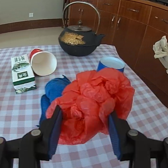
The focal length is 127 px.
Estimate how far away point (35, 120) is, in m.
0.22
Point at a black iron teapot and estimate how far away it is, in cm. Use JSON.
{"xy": [79, 41], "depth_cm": 39.7}
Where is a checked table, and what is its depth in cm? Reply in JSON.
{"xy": [4, 122], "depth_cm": 20.0}
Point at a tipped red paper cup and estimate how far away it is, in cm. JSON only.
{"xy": [43, 64], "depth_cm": 32.7}
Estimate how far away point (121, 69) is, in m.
0.31
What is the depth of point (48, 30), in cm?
234.7
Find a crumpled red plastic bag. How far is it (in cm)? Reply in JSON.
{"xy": [98, 95], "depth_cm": 10.4}
